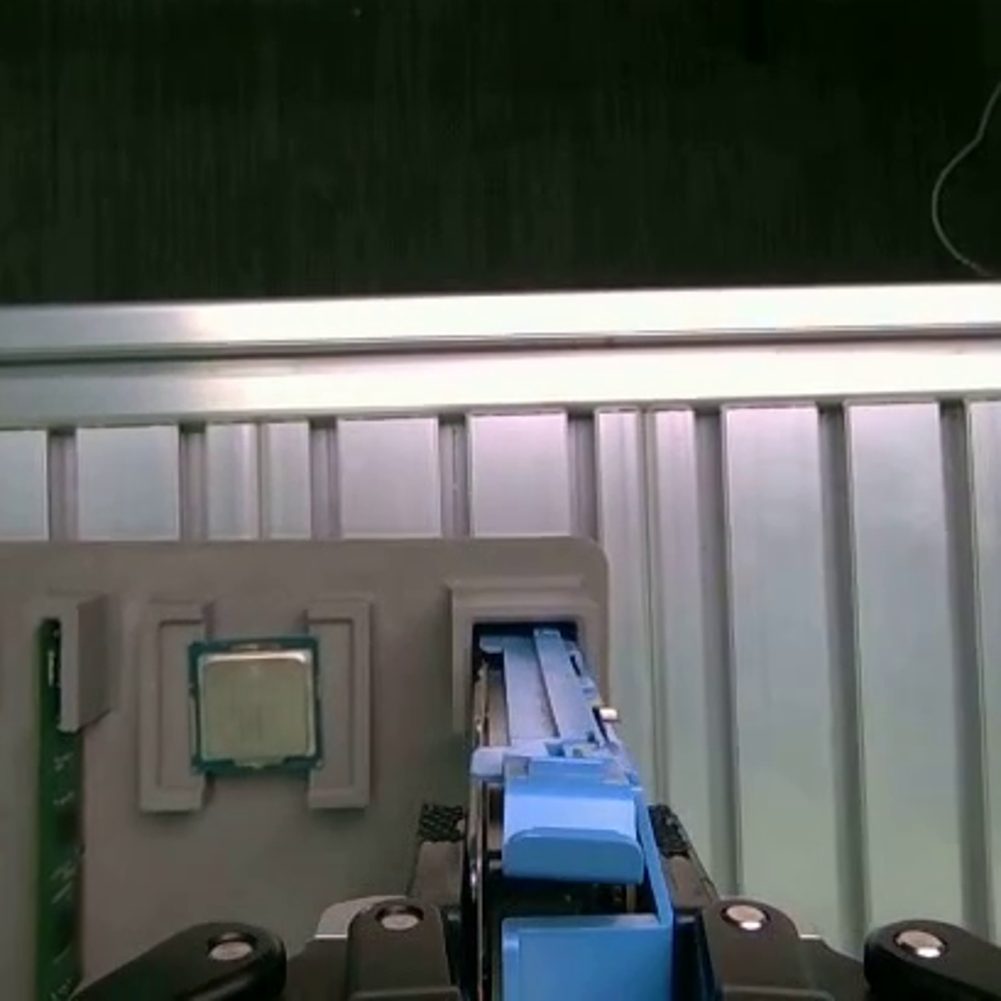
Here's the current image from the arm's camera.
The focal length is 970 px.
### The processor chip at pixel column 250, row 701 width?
Probably around 3.6 centimeters.

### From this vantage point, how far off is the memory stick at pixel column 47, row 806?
Maybe 26.0 centimeters.

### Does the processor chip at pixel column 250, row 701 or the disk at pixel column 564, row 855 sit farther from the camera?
The processor chip, it's more distant.

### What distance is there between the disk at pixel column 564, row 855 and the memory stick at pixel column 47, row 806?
Roughly 19.6 centimeters in a straight line.

